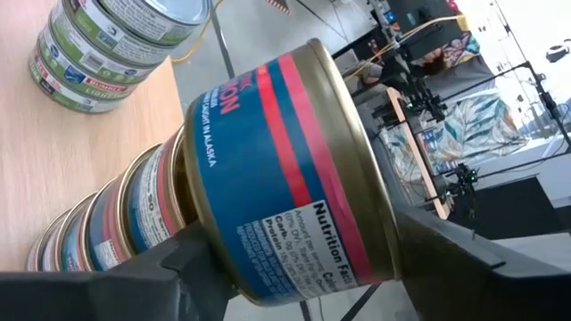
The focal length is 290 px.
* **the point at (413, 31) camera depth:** 2.99 metres.
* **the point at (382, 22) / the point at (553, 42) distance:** 2.05 metres.
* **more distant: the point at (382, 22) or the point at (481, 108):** The point at (481, 108).
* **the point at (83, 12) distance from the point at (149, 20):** 0.05 metres.
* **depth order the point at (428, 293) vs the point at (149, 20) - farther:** The point at (149, 20).
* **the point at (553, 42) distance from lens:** 3.31 metres.
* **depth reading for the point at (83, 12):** 0.20 metres.
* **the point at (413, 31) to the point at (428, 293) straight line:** 3.46 metres.
